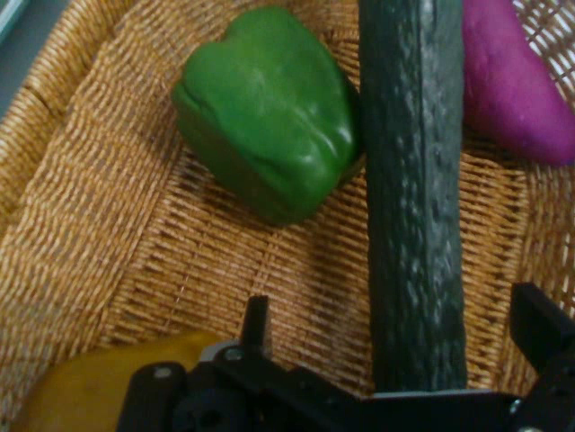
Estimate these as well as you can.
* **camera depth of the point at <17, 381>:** 0.220 metres.
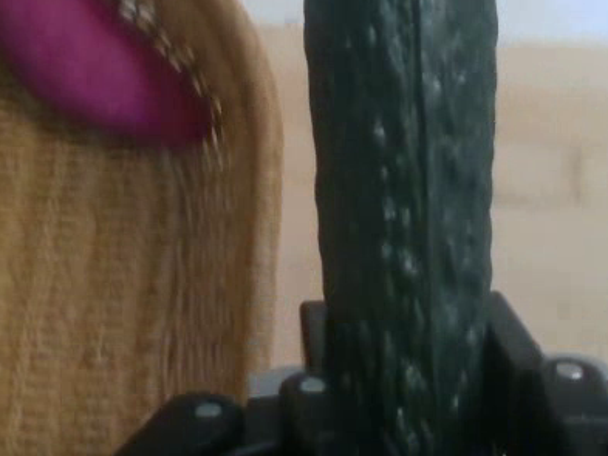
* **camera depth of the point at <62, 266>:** 0.358 metres.
